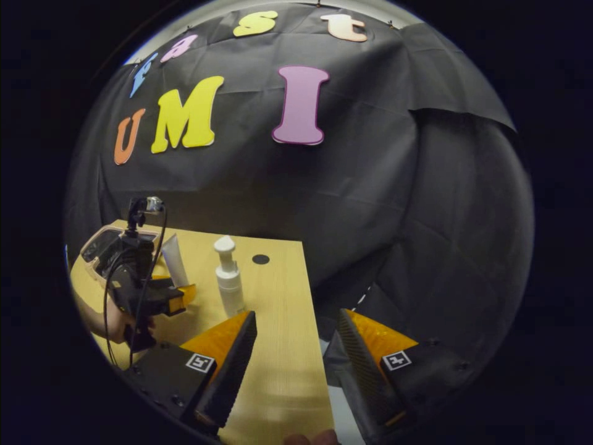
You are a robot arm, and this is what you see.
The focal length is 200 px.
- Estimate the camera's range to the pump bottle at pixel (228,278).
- About 35.2 cm from the camera.
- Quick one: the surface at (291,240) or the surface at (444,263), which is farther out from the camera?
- The surface at (291,240), it's more distant.
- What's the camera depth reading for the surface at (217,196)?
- Somewhere near 69.3 cm.
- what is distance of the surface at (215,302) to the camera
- It's 43.0 cm away.
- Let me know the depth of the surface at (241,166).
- Looks like 65.0 cm.
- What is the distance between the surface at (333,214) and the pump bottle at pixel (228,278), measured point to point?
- Estimated: 48.8 cm.
